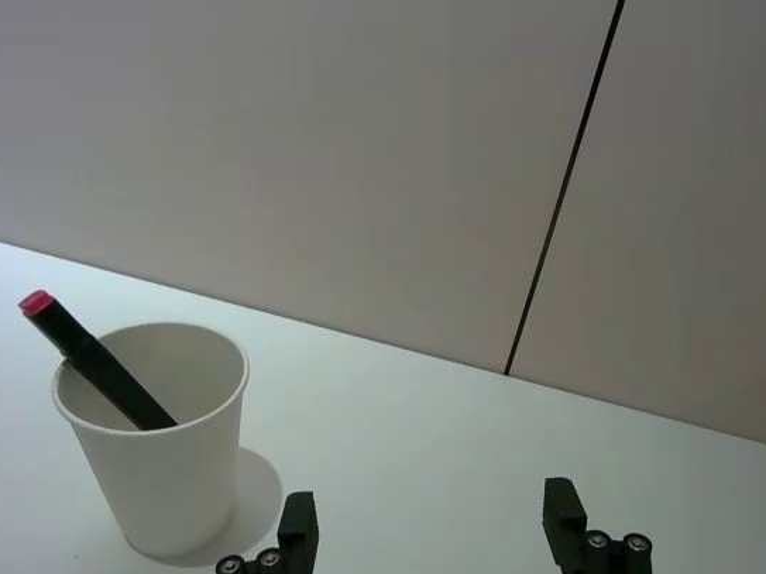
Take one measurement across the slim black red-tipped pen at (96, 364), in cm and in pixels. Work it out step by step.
True size ≈ 1.7 cm
Endpoints: (84, 377), (109, 352)
Size in the image = √((109 − 84)² + (377 − 352)²) = 35 px
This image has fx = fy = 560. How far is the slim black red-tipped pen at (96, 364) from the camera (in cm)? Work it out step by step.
Distance from the camera = focal length × true size ÷ size in the image = 560 × 1.7 ÷ 35 = 27.2 cm
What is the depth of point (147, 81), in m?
0.429
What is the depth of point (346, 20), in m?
0.373
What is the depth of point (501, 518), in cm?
38.1
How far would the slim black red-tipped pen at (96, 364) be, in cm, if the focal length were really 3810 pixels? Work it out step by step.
Distance from the camera = focal length × true size ÷ size in the image = 3810 × 1.7 ÷ 35 = 185.1 cm
